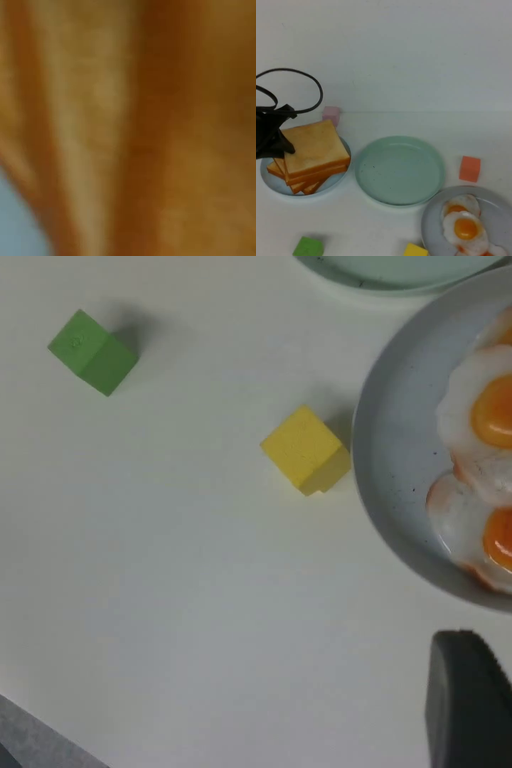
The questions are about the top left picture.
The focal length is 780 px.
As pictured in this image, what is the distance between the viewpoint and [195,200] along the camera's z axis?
0.473ft

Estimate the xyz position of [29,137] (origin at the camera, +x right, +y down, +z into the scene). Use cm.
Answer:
(-2.0, 0.2, 15.9)

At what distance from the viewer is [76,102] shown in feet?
0.479

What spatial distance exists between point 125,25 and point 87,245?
0.045 m

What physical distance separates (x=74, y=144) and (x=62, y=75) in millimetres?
14

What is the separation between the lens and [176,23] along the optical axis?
141 millimetres

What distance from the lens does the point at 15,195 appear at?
0.598 feet

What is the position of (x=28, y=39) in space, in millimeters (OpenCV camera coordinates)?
(-19, -17, 145)

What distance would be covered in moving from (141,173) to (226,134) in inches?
0.72

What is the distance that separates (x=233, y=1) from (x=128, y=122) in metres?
0.030

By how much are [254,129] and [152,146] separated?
1.9 centimetres

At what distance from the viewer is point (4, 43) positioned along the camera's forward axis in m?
0.152

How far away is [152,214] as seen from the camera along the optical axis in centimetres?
14.7

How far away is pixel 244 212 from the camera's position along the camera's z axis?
142mm

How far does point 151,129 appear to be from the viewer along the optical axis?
147 millimetres

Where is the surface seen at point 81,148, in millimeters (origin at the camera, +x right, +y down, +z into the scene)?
(-9, 4, 150)

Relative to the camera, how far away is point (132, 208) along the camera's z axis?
151 millimetres
